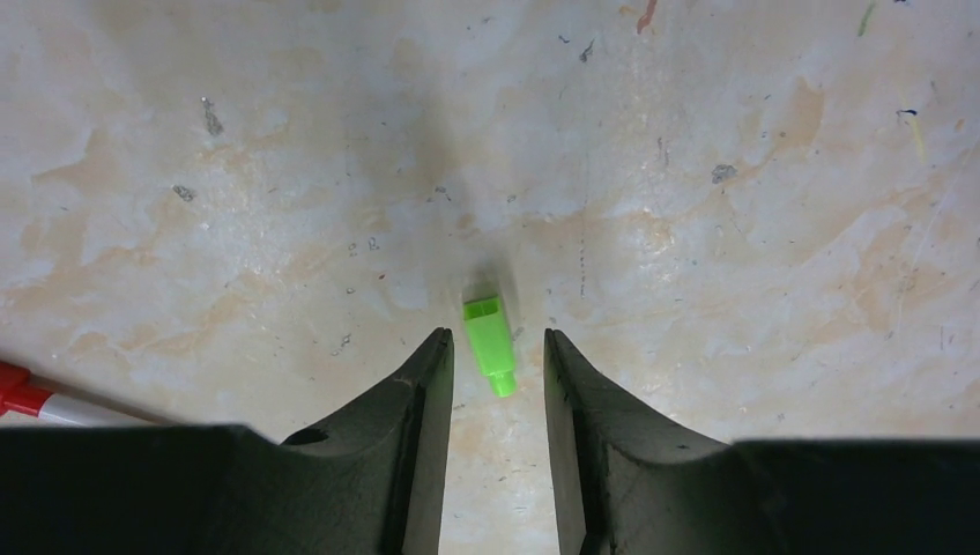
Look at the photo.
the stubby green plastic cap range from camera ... 6 inches.
